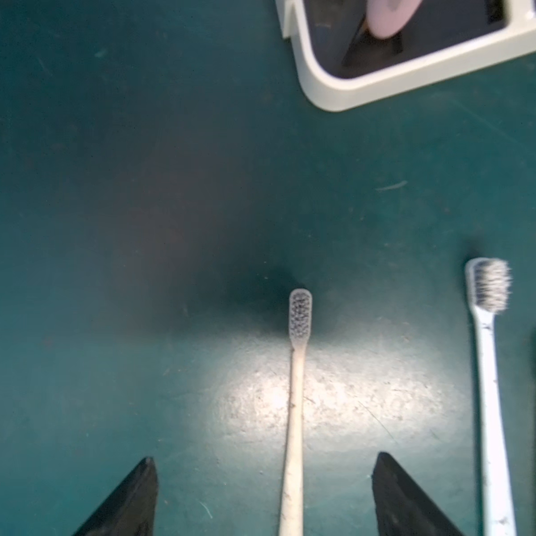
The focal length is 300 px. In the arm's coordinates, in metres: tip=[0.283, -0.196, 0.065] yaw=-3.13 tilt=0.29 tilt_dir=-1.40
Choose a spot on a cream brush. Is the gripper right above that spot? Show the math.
Cream brush: pixel (297, 394)
Spot straight below the gripper: (268, 378)
Offset right in the picture ≈ 0.014 m
Offset up in the picture ≈ -0.006 m
Picture right, in the arm's axes = (cos(yaw), sin(yaw)) = (cos(-3.13), sin(-3.13)) = (-1.000, -0.012)
Picture up, in the arm's axes = (-sin(yaw), cos(yaw)) = (0.012, -1.000)
Move = offset right · picture right + offset up · picture up = 0.014 · (-1.000, -0.012) + (-0.006) · (0.012, -1.000) = (-0.014, 0.006) m
New position = tip + move = (0.283, -0.196) + (-0.014, 0.006) = (0.269, -0.190) m
Distance to move = √((-0.014)² + 0.006²) = 0.015 m
Lined up (within 0.02 m)? 0.015 < 0.02, so yes
